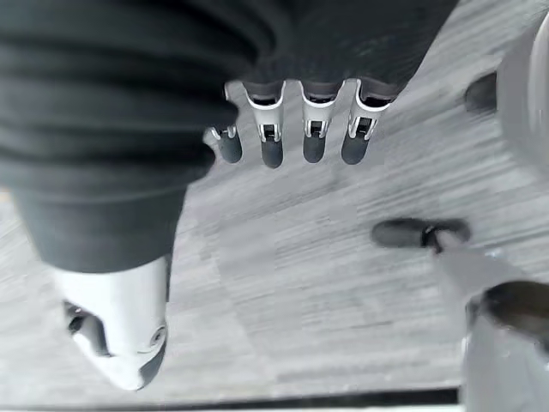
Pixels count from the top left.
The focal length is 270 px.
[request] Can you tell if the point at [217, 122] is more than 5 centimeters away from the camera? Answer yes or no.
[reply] Yes
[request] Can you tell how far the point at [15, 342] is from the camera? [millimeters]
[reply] 1197 millimeters
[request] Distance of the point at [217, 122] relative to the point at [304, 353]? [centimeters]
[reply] 73.1 centimeters
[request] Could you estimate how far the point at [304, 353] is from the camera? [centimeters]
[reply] 68.9 centimeters
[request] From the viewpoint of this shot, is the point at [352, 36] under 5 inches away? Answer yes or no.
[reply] Yes
